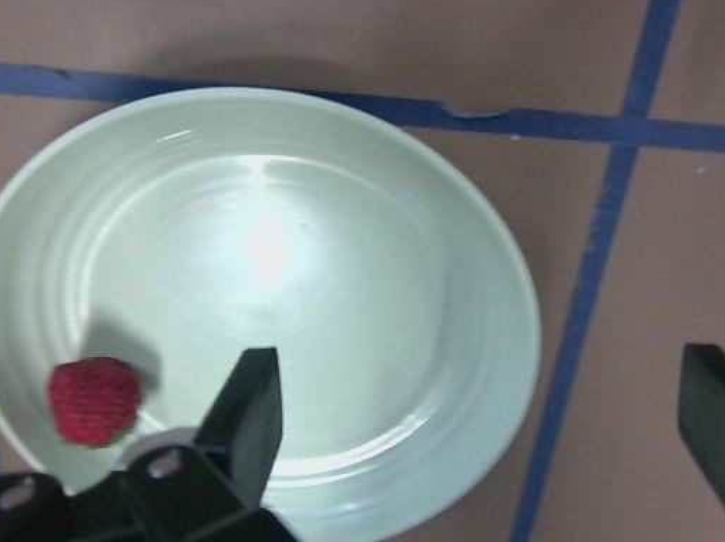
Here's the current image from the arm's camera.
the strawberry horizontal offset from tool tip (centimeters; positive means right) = -13.1
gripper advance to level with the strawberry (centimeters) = 6.3
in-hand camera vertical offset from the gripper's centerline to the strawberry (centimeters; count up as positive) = -4.4
